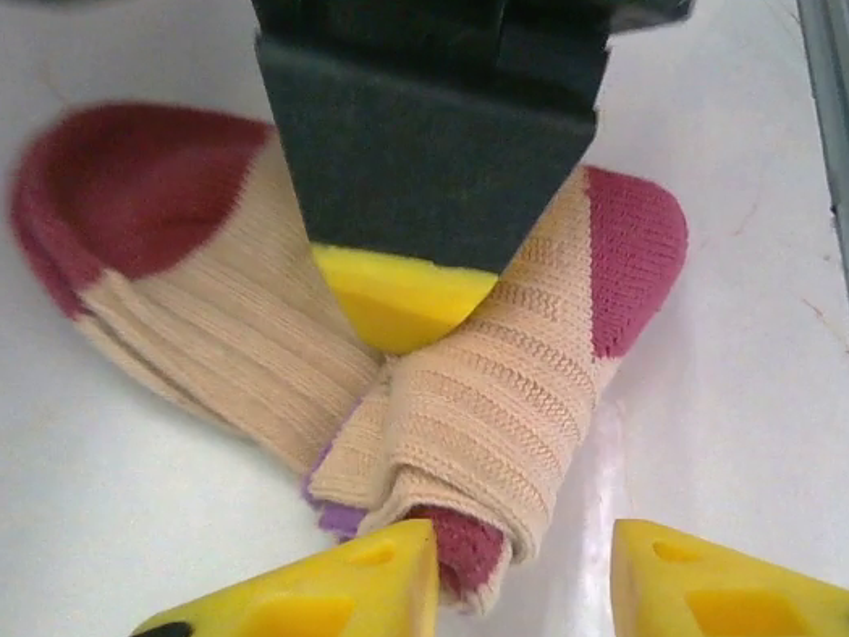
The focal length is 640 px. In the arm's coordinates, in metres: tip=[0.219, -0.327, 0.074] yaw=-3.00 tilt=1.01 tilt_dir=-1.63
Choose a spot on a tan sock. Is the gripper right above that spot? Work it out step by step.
Tan sock: at (481, 400)
Going straight down, the gripper lands at: (493, 573)
Error right in the image ≈ -0.004 m
Error up in the image ≈ 0.031 m
Image right, in the arm's axes = (cos(yaw), sin(yaw)) = (cos(-3.00), sin(-3.00)) = (-0.990, -0.141)
Image up, in the arm's axes = (-sin(yaw), cos(yaw)) = (0.141, -0.990)
Move = error right · image right + error up · image up = -0.004 · (-0.990, -0.141) + 0.031 · (0.141, -0.990) = (0.008, -0.030) m
New position = tip + move = (0.219, -0.327) + (0.008, -0.030) = (0.227, -0.357) m
Distance to move = √(0.008² + (-0.030)²) = 0.031 m
Lined up (within 0.02 m)? 0.031 ≥ 0.02, so no
